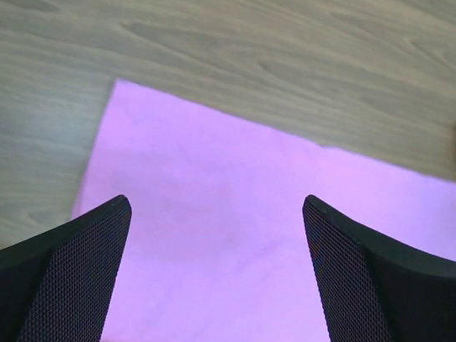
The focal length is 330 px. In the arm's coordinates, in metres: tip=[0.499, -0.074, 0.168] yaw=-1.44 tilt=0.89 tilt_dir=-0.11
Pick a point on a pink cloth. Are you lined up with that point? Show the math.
Pink cloth: pixel (215, 282)
Spot straight below the gripper: (173, 179)
Offset right in the image ≈ 0.038 m
Offset up in the image ≈ -0.096 m
Image right, in the arm's axes = (cos(yaw), sin(yaw)) = (cos(-1.44), sin(-1.44)) = (0.130, -0.991)
Image up, in the arm's axes = (-sin(yaw), cos(yaw)) = (0.991, 0.130)
Move = offset right × image right + offset up × image up = 0.038 × (0.130, -0.991) + (-0.096) × (0.991, 0.130) = (-0.090, -0.050) m
Goal = tip + move = (0.499, -0.074) + (-0.090, -0.050) = (0.409, -0.124) m
Length of the move = √((-0.090)² + (-0.050)²) = 0.103 m
Lined up (within 0.02 m)? 0.103 ≥ 0.02, so no
